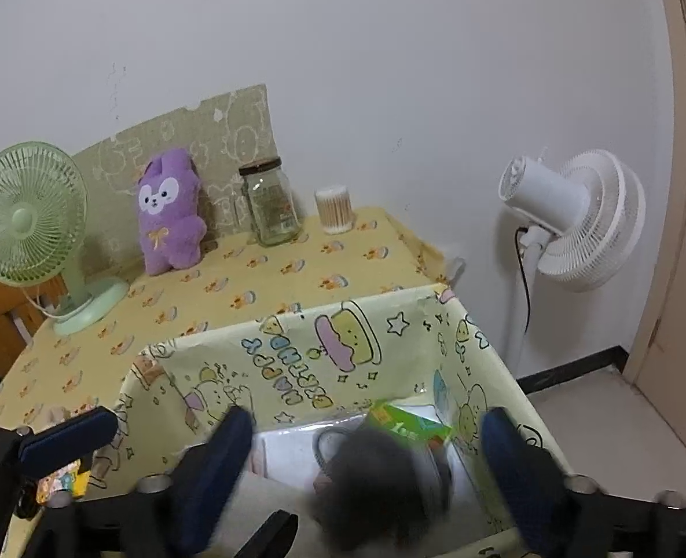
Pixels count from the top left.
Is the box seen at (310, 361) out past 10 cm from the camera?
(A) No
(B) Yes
(B)
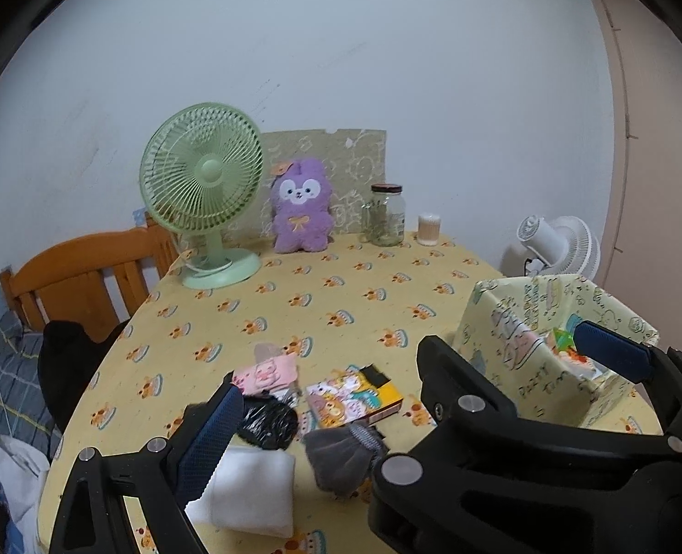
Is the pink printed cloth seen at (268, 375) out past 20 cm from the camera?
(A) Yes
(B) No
(A)
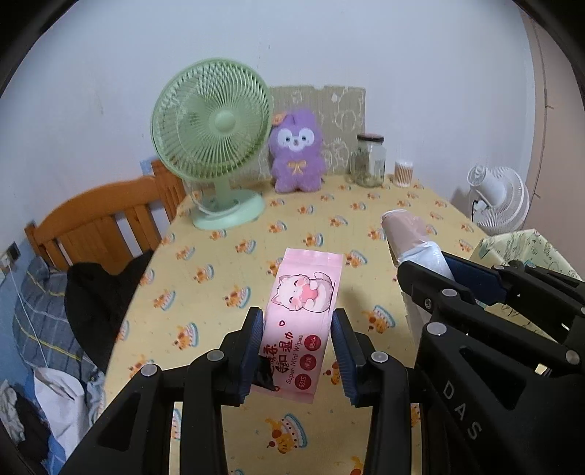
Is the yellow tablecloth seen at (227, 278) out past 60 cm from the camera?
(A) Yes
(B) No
(B)
